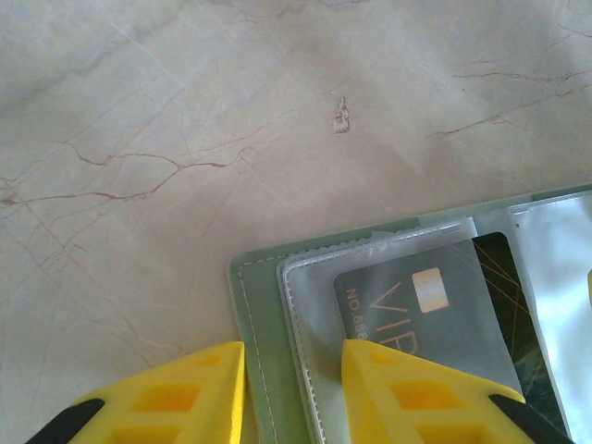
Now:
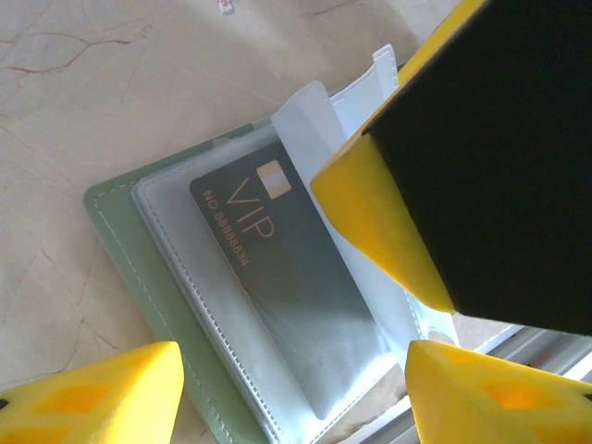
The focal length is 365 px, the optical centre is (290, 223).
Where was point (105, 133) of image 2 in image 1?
[180, 272]
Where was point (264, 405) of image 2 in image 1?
out of view
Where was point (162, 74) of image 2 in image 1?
[255, 204]
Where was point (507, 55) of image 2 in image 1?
moved
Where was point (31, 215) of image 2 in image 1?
[84, 364]
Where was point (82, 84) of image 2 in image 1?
[165, 213]
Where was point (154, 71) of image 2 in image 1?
[247, 200]
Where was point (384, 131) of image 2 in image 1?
moved
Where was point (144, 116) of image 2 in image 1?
[227, 253]
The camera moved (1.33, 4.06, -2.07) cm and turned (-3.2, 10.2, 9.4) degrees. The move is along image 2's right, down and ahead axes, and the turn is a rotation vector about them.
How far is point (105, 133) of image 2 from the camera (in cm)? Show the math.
Match in image 1: (180, 272)
Lens distortion: small
With the camera's turn undone = (180, 272) rotated by (3.2, -10.2, -9.4) degrees = (114, 278)
Parallax in y = 278 − 133 = 145 px
Pixels from centre = 278 − 223 = 55 px
Depth = (focal length × move down − pixels from centre × move ahead) / parallax = (365 × 4.06 − 55 × (-2.07)) / 145 = (1481.9 − (-113.85)) / 145 = 1595.75 / 145 = 11.0 cm
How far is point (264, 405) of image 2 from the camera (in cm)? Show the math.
Match in image 1: out of view, so can't triangulate
Estimated depth ≈ 12.1 cm
